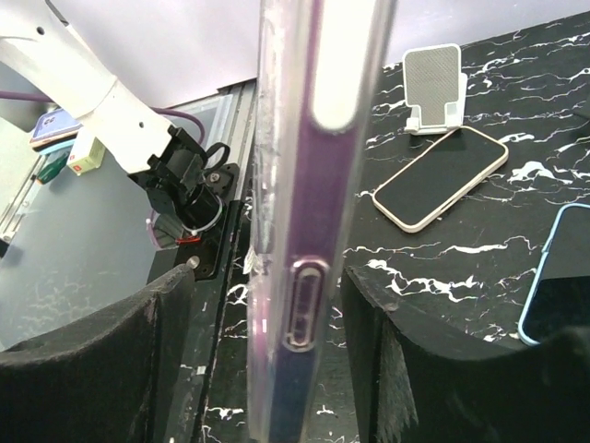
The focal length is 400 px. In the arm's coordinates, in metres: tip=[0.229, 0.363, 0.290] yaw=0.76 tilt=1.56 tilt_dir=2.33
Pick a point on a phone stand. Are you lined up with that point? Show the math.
Phone stand: pixel (433, 77)
Going straight down, the gripper lands at: (388, 428)
Offset right in the picture ≈ 0.130 m
Offset up in the picture ≈ 0.352 m
Picture right, in the arm's axes = (cos(yaw), sin(yaw)) = (cos(0.76), sin(0.76)) = (0.725, 0.689)
Picture up, in the arm's axes = (-sin(yaw), cos(yaw)) = (-0.689, 0.725)
Move = offset right · picture right + offset up · picture up = 0.130 · (0.725, 0.689) + 0.352 · (-0.689, 0.725) = (-0.148, 0.345) m
Goal = tip + move = (0.229, 0.363) + (-0.148, 0.345) = (0.081, 0.708) m
Distance to move = √((-0.148)² + 0.345²) = 0.375 m
Lined up (within 0.02 m)? 0.375 ≥ 0.02, so no
